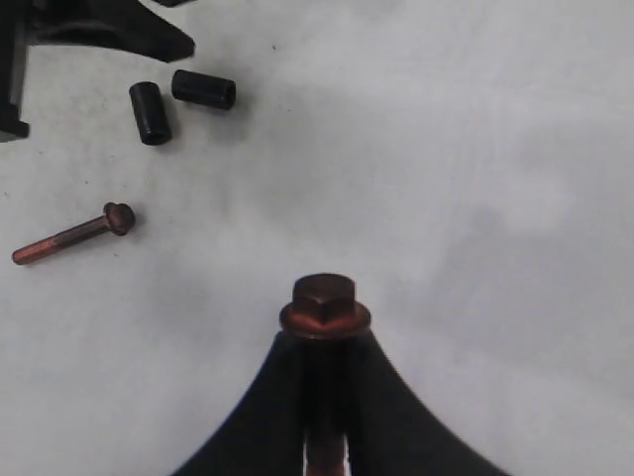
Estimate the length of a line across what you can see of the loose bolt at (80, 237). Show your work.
True size: about 7.1 cm
Edge pixels: (27, 264), (132, 211)
Apparent size = sqrt((132 - 27)^2 + (264 - 211)^2) = 118 px
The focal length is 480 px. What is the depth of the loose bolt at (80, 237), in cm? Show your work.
Distance from the camera = focal length * true size / apparent size = 480 * 7.1 / 118 = 28.9 cm
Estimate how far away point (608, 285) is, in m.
0.249
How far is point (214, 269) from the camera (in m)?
0.274
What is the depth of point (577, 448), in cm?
24.0
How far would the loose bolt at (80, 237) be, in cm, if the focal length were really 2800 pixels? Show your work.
Distance from the camera = focal length * true size / apparent size = 2800 * 7.1 / 118 = 168.5 cm
